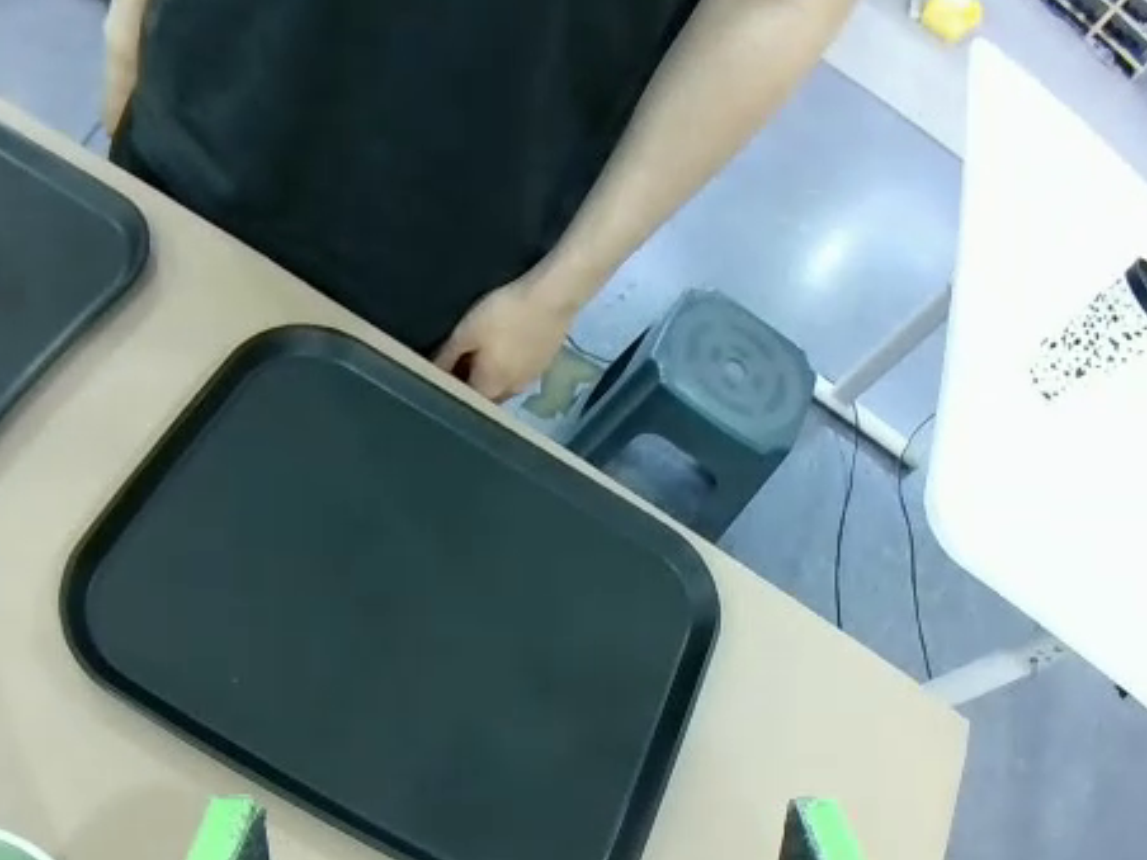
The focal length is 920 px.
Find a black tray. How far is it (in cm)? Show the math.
Location: (359, 589)
Edge pixels: (145, 464), (669, 773)
Span in pixels = √((669 - 145)² + (773 - 464)²) = 608 px
True span ≈ 34.5 cm
Distance = focal length · true span / span in pixels = 920 · 34.5 / 608 = 52.2 cm
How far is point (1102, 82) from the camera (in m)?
4.380
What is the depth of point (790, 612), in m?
0.611
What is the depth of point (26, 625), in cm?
42.2
